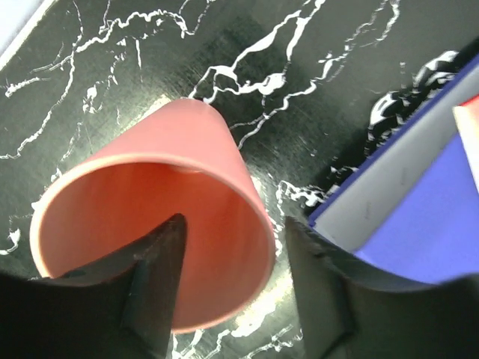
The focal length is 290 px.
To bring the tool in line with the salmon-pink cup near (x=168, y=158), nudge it left.
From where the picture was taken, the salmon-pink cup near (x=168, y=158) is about 3.3 inches away.
